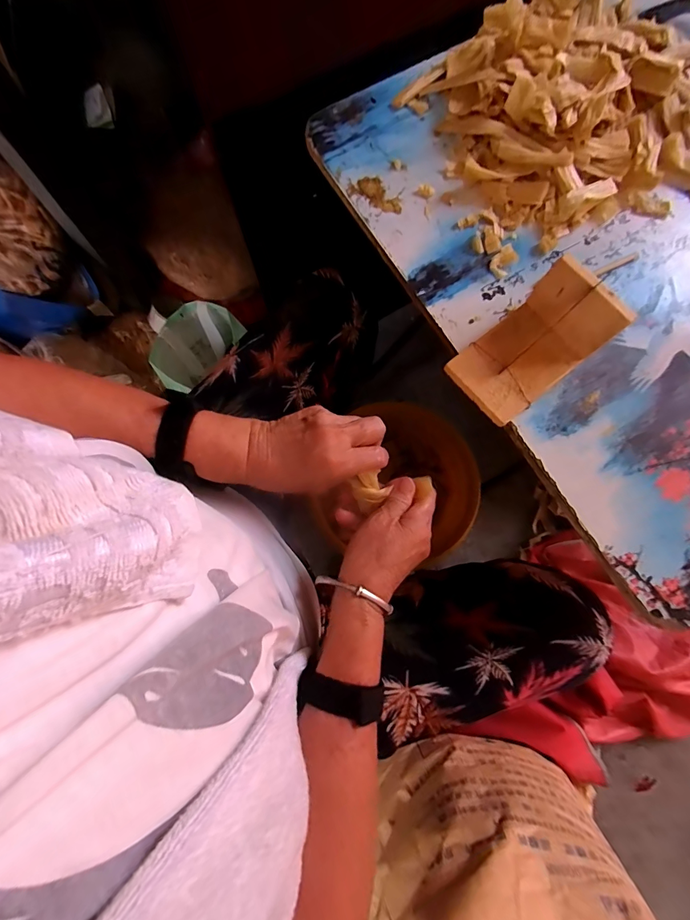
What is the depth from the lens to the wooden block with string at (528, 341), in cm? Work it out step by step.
Edges: (474, 403), (602, 284)
True size across the line of sight ≈ 14.6 cm
Size in pixels = √((602 − 474)² + (403 − 284)²) = 175 px
Focal length ≈ 400 px
Depth = focal length × true size ÷ size in pixels = 400 × 14.6 ÷ 175 = 33.4 cm
